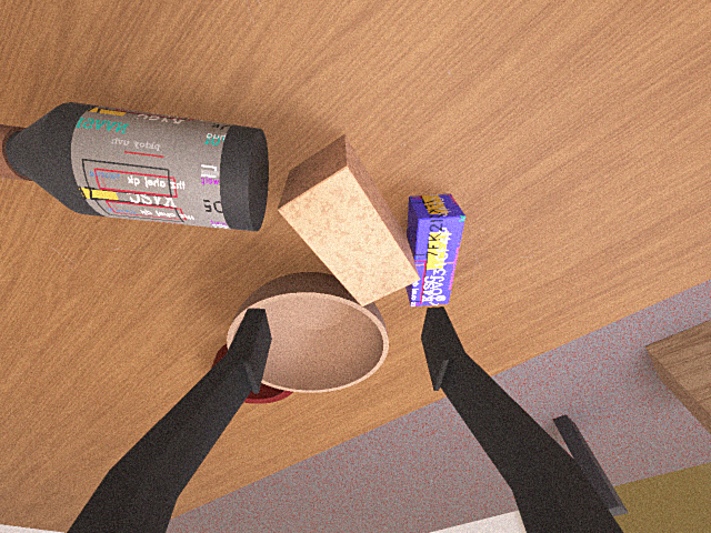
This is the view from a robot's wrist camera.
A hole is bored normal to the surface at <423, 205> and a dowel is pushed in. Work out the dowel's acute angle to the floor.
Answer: ~0°.
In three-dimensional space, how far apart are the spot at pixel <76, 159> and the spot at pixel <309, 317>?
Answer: ~21.8 cm.
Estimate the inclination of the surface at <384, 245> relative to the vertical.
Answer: ~90°.
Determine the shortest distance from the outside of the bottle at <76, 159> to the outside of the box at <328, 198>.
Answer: ~1.5 cm.
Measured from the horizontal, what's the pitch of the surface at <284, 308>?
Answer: ~1°.
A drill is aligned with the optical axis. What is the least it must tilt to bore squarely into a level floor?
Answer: ~38°.
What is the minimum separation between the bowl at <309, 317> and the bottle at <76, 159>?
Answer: ~4.8 cm.
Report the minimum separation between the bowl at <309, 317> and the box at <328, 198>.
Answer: ~0.4 cm.
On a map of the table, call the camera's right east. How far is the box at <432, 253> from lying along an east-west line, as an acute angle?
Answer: ~87°.
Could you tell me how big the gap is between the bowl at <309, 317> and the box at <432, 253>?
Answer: ~2.6 cm.
